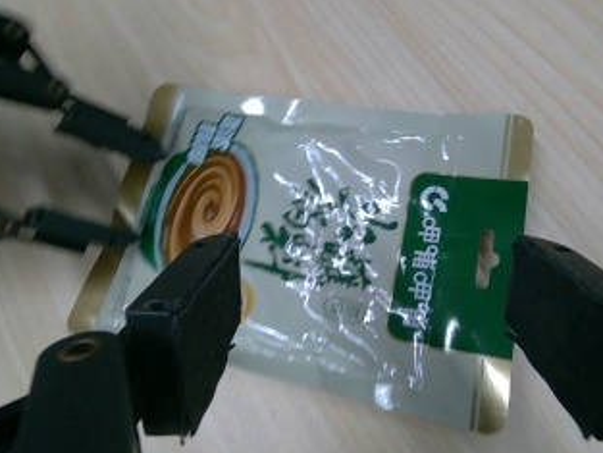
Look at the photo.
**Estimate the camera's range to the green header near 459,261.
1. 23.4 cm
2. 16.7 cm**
2

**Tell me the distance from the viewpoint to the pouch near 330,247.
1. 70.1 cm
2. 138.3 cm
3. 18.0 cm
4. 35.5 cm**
3

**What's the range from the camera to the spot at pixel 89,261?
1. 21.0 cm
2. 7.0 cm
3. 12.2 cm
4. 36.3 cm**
1

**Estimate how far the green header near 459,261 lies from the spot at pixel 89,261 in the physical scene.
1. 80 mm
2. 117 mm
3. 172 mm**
3

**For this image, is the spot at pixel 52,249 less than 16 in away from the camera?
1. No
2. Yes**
2

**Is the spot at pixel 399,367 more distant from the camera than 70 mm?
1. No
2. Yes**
2

